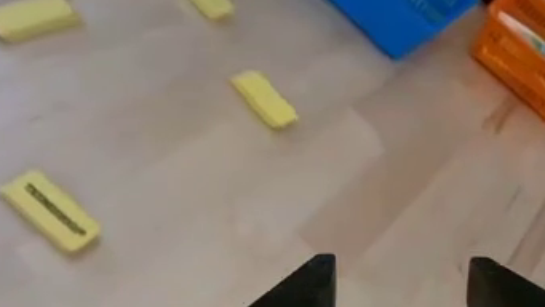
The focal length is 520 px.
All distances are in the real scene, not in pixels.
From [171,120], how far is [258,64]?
98 mm

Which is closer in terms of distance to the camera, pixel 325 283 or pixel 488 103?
pixel 325 283

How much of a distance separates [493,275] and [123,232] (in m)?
0.273

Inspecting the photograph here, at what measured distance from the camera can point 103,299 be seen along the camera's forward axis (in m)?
0.302

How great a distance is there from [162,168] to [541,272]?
0.327m

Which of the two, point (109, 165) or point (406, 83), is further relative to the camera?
point (406, 83)

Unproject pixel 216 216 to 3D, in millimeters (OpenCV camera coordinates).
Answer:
(-36, 42, 353)

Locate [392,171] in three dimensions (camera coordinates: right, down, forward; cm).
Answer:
(10.1, 1.5, 42.6)

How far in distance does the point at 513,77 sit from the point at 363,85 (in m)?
0.191

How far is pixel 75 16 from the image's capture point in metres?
0.403

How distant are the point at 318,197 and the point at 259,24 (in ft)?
0.569

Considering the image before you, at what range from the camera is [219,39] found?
17.48 inches

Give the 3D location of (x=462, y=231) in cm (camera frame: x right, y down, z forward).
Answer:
(16.0, 6.5, 41.5)

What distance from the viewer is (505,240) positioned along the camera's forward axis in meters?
0.425

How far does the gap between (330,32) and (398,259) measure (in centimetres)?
23.1

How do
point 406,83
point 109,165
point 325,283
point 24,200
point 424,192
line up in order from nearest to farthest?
point 325,283
point 24,200
point 109,165
point 424,192
point 406,83

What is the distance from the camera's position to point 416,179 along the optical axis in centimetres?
43.0

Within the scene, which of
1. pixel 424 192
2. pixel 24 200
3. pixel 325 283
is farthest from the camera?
pixel 424 192

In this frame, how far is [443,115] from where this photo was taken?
488 millimetres

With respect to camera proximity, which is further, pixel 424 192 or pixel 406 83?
pixel 406 83

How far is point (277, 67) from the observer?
448 millimetres

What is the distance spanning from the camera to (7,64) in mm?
366

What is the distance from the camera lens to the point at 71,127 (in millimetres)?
355
